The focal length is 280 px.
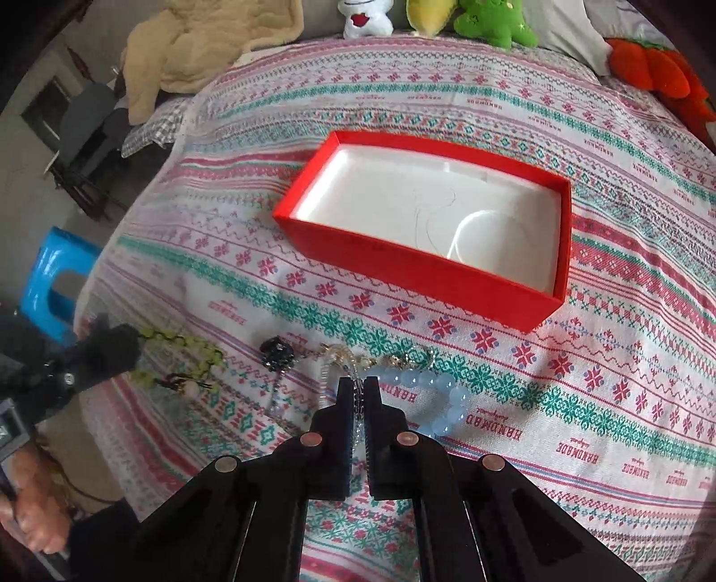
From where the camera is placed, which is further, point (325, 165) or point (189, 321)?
point (189, 321)

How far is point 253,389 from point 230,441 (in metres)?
0.044

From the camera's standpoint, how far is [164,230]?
0.843 ft

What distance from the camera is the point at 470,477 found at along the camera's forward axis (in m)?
0.063

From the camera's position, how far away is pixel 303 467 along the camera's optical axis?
6.7 centimetres

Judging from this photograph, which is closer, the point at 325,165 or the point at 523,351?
the point at 523,351

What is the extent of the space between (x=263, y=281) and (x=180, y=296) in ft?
0.320

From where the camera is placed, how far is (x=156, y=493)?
15.9 centimetres

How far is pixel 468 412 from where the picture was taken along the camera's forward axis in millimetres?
149

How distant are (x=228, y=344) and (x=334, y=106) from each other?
0.282 m

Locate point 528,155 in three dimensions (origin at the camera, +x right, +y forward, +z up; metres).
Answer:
(0.151, 0.181, 0.142)

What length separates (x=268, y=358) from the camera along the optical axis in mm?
181

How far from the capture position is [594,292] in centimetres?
14.7

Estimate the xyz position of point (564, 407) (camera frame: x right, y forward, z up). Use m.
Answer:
(0.127, 0.129, -0.057)

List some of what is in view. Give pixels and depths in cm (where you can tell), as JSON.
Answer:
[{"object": "open red box", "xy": [429, 223], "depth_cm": 15.9}, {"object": "dark charm", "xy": [278, 352], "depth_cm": 18.2}, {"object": "light blue bead bracelet", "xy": [439, 389]}, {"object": "clear bead bracelet", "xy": [326, 366]}, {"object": "blue stool", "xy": [49, 281]}, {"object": "beige blanket", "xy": [193, 40]}]

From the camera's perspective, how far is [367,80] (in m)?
0.271

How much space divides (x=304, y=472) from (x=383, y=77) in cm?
41.0

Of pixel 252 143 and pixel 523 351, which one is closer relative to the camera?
pixel 523 351
